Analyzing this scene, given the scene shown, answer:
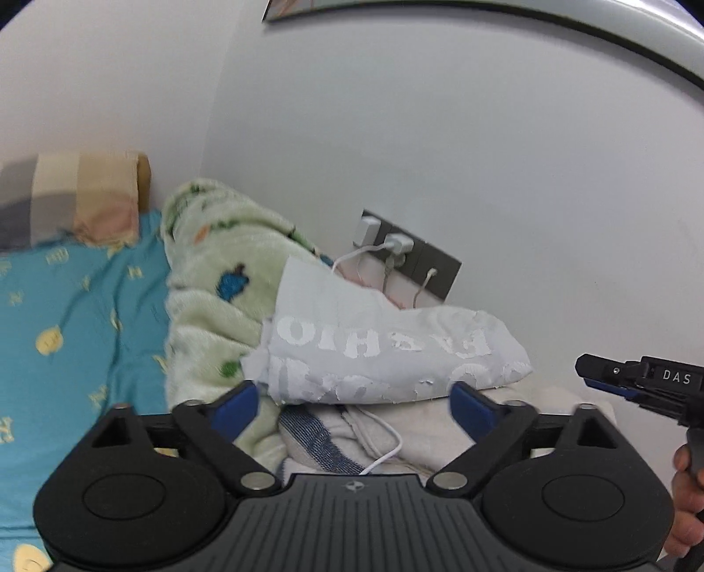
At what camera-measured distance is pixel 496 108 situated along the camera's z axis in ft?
1.565

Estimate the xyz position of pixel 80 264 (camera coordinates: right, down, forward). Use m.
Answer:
(-0.788, -0.124, 0.689)

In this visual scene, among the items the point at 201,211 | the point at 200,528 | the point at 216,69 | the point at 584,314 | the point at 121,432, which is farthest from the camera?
the point at 216,69

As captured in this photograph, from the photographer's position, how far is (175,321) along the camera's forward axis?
1.445 ft

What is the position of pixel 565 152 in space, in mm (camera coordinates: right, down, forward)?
(350, -259, 421)

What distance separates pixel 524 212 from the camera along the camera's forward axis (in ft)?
1.644

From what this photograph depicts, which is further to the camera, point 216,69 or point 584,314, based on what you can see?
point 216,69

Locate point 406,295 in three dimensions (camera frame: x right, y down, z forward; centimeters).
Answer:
(10.8, -2.7, 69.7)

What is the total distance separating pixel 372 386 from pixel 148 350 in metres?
0.509

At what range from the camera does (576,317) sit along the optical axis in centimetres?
47.6

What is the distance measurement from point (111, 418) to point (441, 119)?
673mm

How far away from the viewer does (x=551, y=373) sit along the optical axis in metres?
0.524

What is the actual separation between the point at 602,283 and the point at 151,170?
5.238 ft

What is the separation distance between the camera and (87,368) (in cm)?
45.1

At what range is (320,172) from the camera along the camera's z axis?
31.50 inches

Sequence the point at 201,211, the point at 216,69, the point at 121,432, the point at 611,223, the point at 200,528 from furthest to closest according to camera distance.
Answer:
the point at 216,69 > the point at 201,211 > the point at 611,223 > the point at 121,432 > the point at 200,528

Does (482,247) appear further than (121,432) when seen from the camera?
Yes

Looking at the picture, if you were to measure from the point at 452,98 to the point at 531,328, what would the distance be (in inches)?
18.34

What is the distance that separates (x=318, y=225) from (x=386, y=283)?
0.264 metres

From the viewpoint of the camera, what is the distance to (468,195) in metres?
0.564

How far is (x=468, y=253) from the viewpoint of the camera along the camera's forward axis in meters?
0.593

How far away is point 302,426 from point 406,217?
494mm

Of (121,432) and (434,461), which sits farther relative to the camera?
(434,461)
